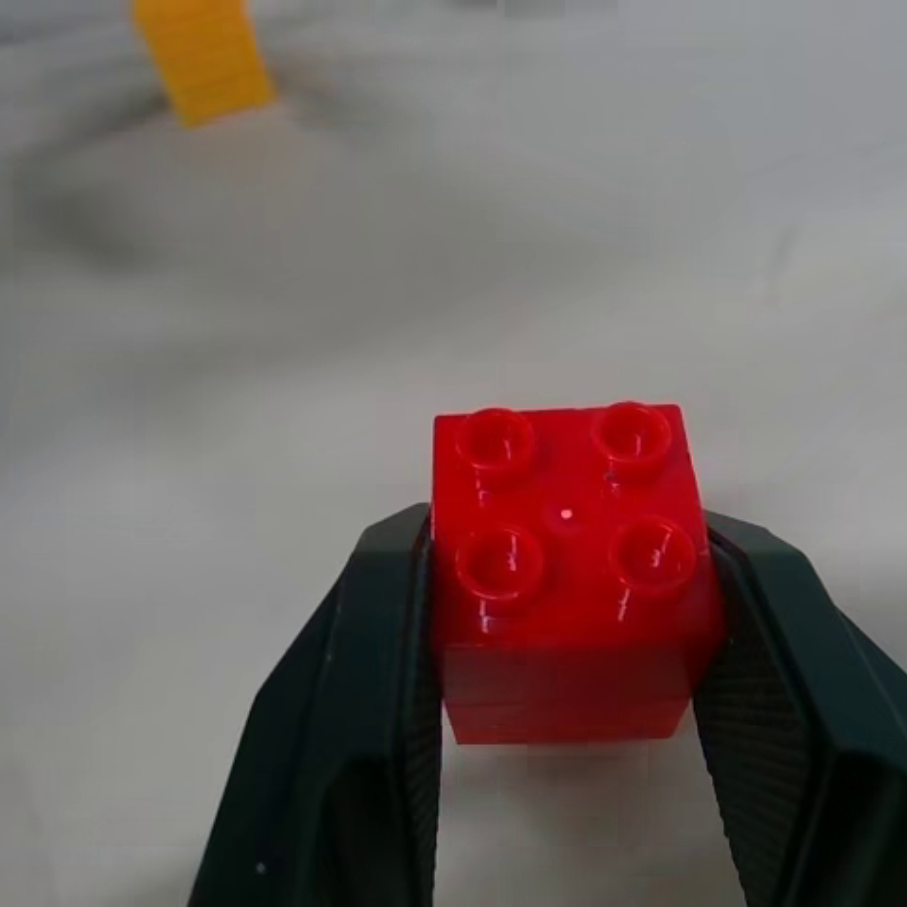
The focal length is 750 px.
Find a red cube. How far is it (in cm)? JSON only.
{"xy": [565, 567], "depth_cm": 7.7}
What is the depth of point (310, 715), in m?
0.061
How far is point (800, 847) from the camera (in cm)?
6.3
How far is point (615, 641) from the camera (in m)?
0.073
